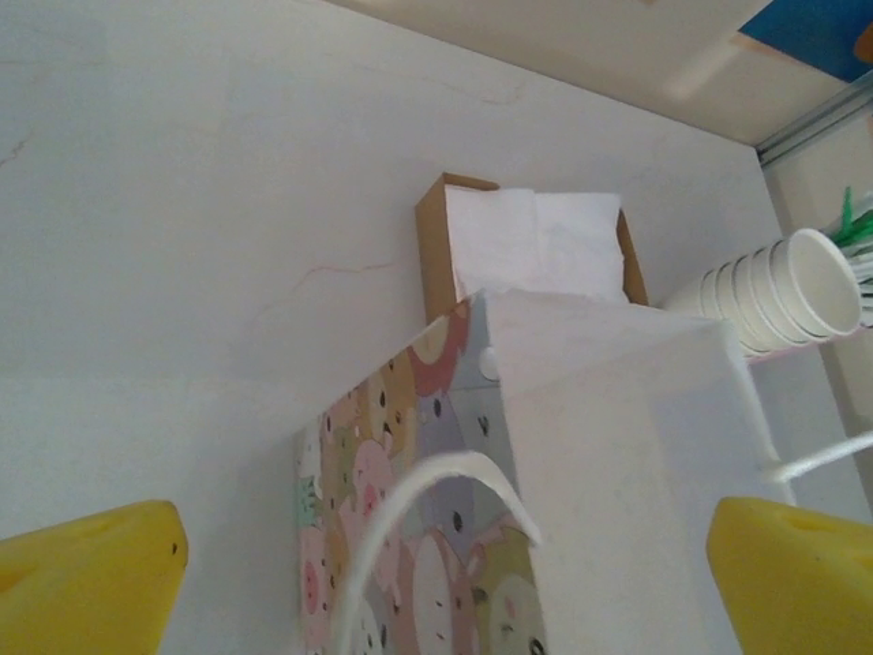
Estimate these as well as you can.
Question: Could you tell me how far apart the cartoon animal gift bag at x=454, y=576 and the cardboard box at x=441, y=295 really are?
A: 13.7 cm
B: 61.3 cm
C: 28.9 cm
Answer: C

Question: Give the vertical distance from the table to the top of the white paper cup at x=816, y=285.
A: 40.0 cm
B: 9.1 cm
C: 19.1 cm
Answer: C

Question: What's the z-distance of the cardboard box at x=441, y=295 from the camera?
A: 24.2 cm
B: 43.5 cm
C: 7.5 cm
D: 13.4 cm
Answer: B

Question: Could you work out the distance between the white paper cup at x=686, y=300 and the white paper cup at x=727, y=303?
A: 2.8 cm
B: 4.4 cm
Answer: B

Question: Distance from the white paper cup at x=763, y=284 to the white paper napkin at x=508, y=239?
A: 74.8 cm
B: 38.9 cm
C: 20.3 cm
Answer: C

